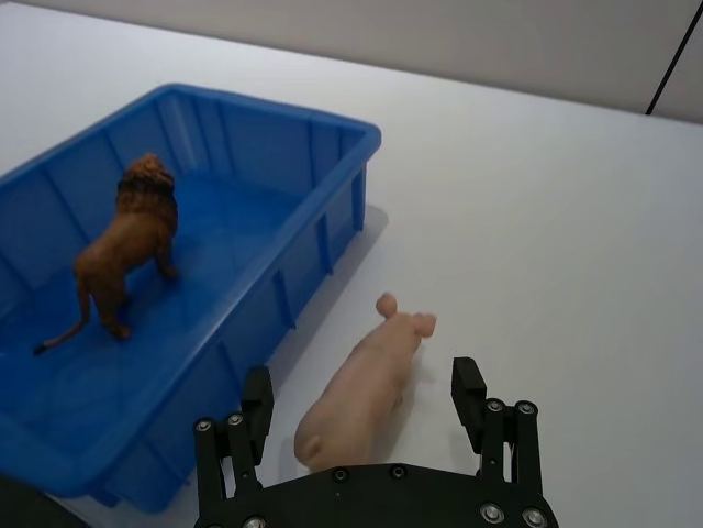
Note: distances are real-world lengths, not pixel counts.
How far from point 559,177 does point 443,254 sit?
14.0cm

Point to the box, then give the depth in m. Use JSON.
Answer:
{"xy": [275, 107], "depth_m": 0.297}

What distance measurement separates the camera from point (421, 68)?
0.503m

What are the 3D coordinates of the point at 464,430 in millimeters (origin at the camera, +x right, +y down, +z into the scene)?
(56, 81, 212)

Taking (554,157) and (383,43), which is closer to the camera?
(554,157)

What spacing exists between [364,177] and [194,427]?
18.7 centimetres

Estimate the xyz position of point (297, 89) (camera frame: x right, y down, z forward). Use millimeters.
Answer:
(-58, -193, 477)

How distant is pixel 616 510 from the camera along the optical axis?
186mm

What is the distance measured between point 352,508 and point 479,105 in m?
0.428

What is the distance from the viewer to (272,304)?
0.221m

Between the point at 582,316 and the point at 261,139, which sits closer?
the point at 582,316

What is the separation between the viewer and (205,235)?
1.013 ft

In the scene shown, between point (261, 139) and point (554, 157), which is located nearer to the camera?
point (261, 139)

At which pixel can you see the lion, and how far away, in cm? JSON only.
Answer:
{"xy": [122, 248], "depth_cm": 24.3}

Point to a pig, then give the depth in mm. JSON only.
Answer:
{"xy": [369, 380], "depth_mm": 178}

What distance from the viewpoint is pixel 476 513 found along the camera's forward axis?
0.100 m

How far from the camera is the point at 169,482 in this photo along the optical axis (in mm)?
183

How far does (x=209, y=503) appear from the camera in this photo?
121 millimetres

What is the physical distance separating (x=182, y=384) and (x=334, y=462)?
0.207 ft

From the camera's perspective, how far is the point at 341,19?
502 millimetres
